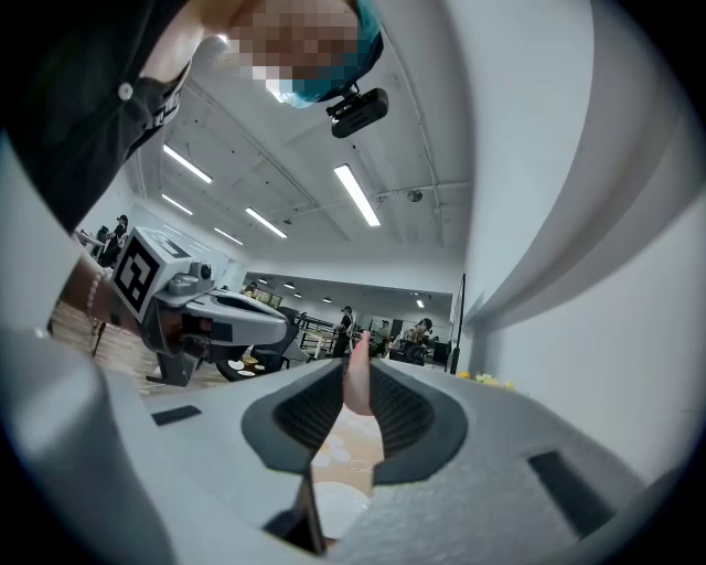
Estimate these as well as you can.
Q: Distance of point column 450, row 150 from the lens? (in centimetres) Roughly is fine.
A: 137 centimetres
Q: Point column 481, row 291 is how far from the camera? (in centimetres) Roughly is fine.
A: 114 centimetres
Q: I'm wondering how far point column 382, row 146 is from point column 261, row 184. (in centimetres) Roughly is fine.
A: 303 centimetres
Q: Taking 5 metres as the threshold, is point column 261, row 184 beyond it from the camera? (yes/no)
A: no
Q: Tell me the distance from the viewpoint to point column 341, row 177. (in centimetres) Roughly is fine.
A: 189 centimetres
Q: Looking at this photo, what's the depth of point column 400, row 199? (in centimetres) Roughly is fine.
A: 244 centimetres
